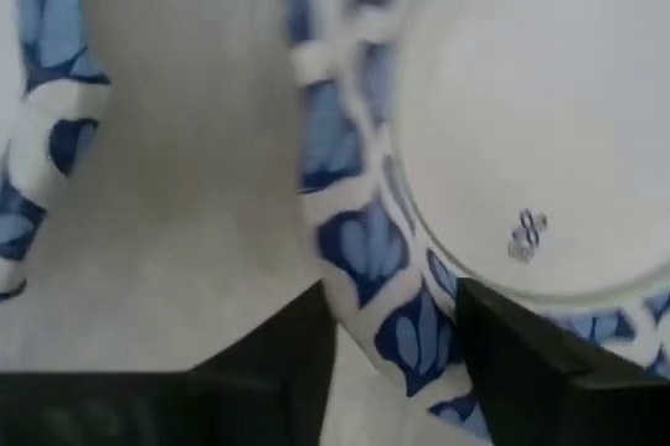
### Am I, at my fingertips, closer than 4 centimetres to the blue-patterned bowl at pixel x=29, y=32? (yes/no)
no

